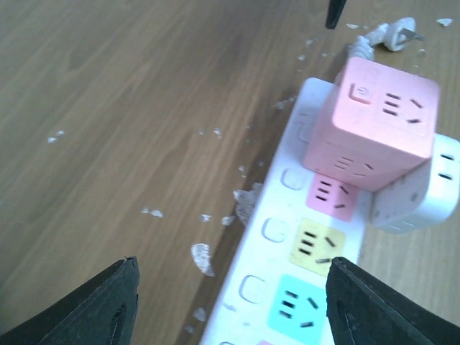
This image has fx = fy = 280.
- Does the cube at (x=377, y=122) appear somewhere other than left of the photo's centre?
- yes
- Sweeping a vertical line from the image's left edge toward its right, would it reach the strip before the cube at (x=377, y=122)?
- yes
